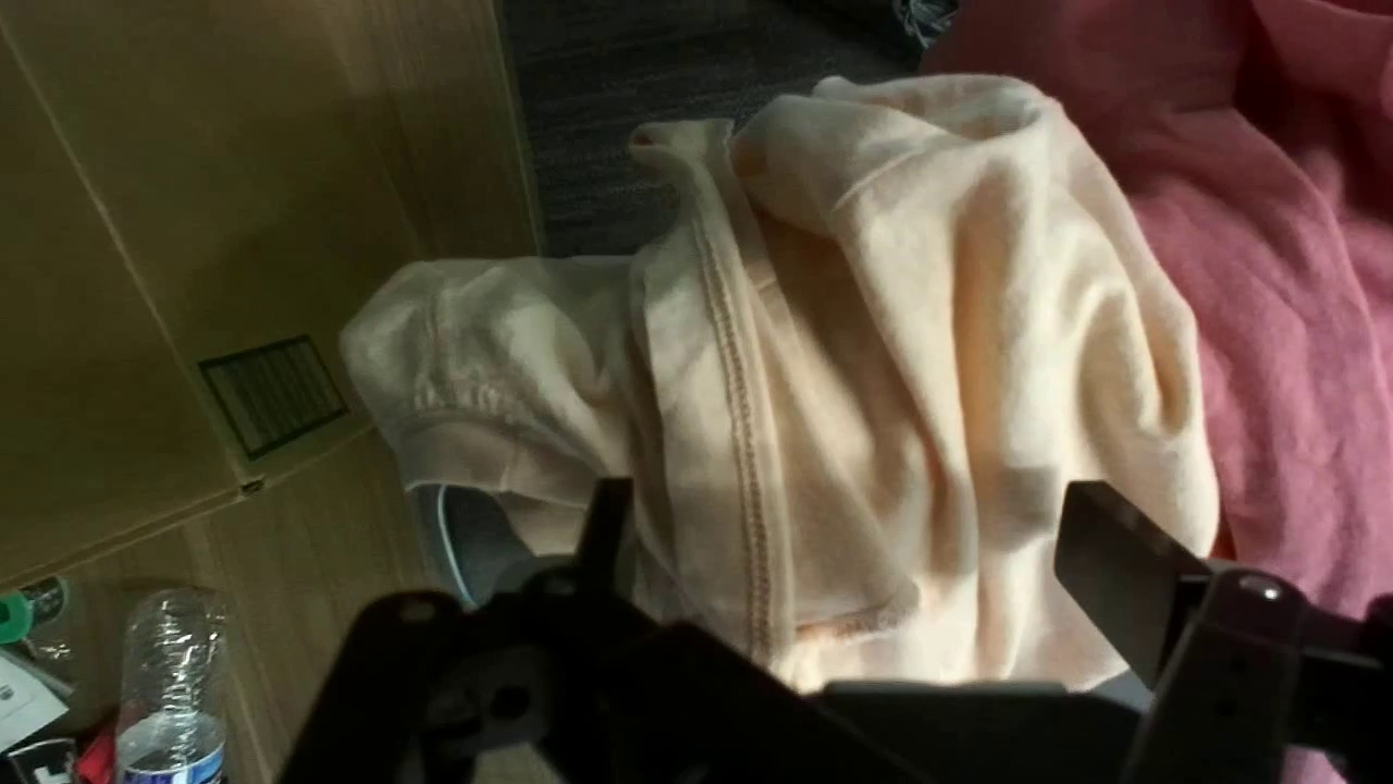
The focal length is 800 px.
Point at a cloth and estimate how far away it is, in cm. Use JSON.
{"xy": [887, 346], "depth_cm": 15.3}
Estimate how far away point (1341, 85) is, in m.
0.16
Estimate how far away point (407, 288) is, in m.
0.22
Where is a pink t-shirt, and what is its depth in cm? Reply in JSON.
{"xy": [1225, 96], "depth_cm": 17.9}
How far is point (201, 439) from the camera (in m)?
0.27
